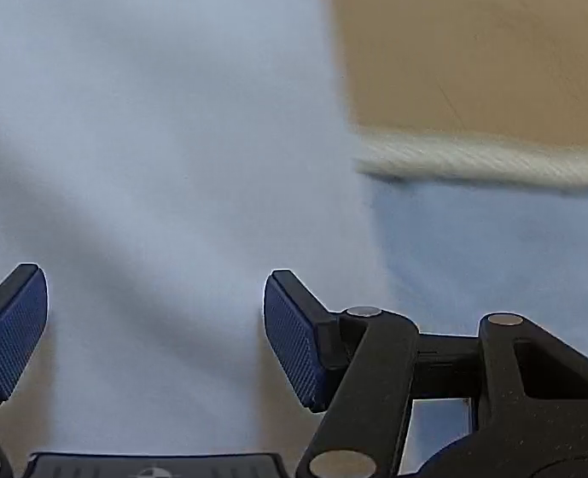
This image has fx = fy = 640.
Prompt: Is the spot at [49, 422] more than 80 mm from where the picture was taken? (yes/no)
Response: Yes.

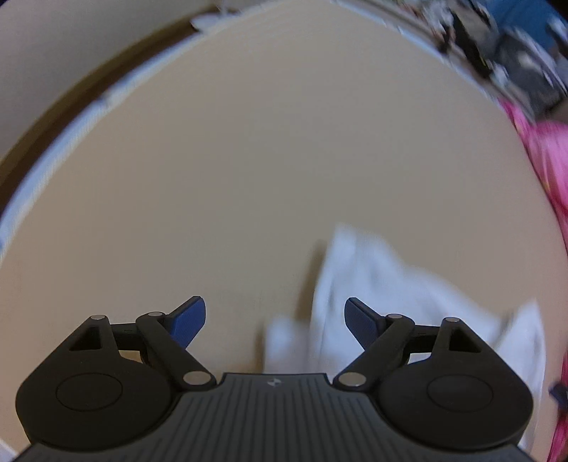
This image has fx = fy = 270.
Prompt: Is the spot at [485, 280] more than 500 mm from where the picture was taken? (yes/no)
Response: No.

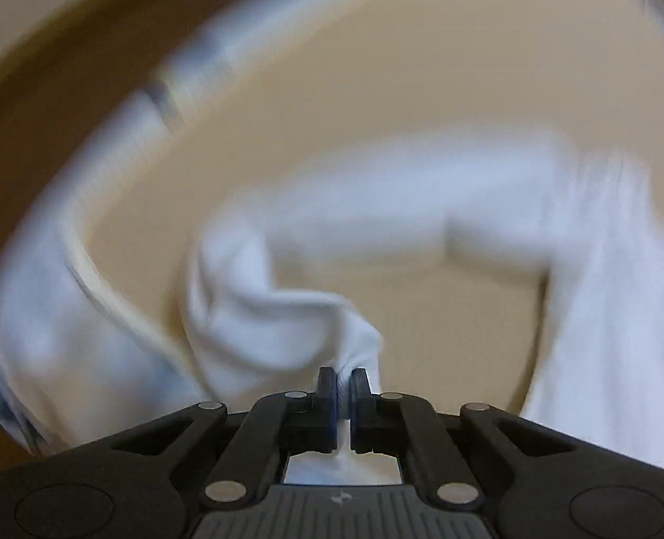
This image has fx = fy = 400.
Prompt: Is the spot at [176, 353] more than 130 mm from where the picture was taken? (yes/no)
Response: Yes.

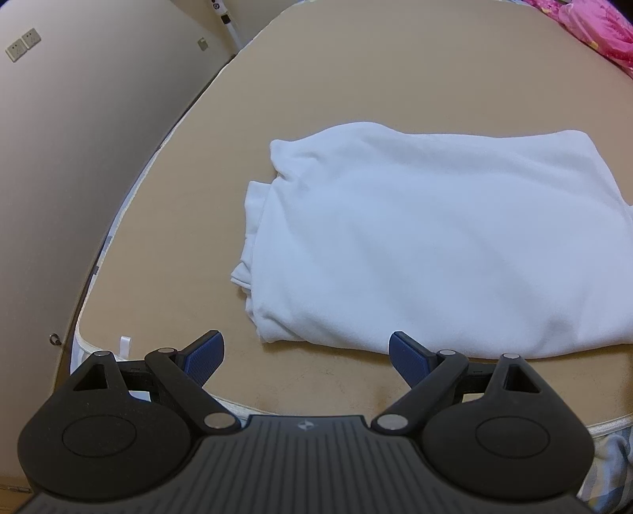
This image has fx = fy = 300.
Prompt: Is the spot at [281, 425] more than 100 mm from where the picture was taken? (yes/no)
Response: No.

